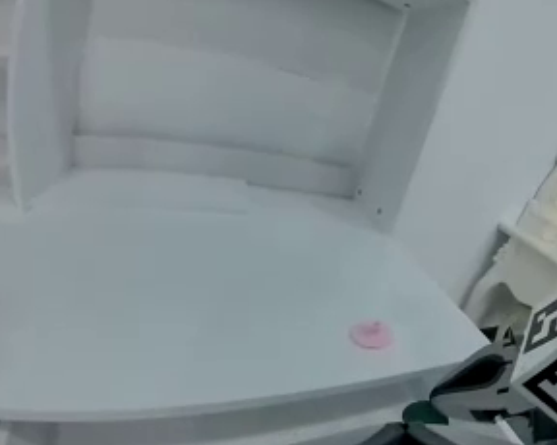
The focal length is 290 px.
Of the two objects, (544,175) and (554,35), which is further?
(544,175)

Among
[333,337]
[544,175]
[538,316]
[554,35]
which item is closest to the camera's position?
[538,316]

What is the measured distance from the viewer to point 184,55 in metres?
0.650

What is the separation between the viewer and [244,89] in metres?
0.693

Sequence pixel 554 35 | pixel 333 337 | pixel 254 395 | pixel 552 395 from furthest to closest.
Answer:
pixel 554 35
pixel 333 337
pixel 254 395
pixel 552 395

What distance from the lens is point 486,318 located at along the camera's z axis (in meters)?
1.196

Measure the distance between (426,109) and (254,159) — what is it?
409 mm

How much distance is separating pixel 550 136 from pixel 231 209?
119.7 centimetres

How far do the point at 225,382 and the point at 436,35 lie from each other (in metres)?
0.688

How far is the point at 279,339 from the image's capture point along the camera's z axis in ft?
0.992

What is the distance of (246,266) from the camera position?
1.407 feet

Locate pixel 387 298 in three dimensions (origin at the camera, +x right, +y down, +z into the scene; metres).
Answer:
(0.152, 0.109, 0.390)

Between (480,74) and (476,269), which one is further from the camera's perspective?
(476,269)

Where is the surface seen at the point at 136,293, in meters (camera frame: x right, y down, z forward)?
(-0.168, 0.075, 0.349)

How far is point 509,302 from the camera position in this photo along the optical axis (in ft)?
3.489

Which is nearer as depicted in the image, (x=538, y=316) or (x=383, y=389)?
(x=538, y=316)

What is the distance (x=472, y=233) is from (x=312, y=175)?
2.325 feet

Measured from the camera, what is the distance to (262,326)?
1.048 ft

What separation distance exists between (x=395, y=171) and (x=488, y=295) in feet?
2.960

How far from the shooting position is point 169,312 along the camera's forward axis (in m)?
0.326

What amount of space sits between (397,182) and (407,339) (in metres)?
0.392

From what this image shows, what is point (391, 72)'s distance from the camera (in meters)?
0.675

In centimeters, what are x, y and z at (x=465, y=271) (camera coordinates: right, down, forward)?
(78.7, 19.6, 106.7)
